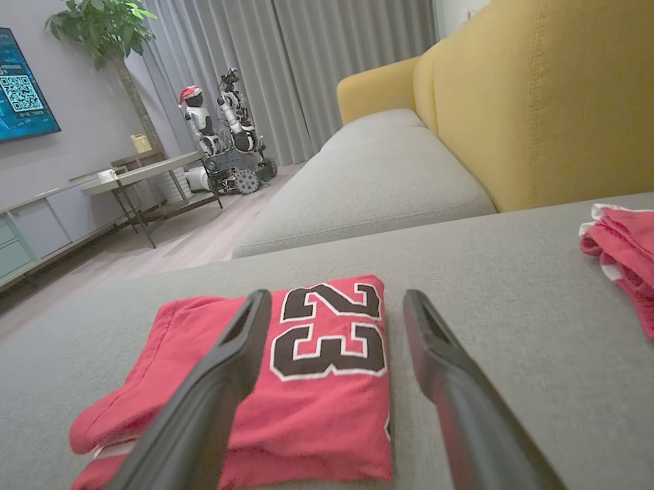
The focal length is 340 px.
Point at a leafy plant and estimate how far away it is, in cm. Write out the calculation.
Location: (101, 22)
Endpoints: (53, 35), (153, 35)
Apparent span = 153 - 53 = 100 px
True span ≈ 75.4 cm
Distance = focal length × true span / apparent span = 340 × 75.4 / 100 = 256.4 cm
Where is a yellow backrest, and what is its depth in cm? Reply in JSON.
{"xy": [579, 90], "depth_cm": 45.6}
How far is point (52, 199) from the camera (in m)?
2.04
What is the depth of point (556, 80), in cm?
46.0
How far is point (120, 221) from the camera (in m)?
2.79
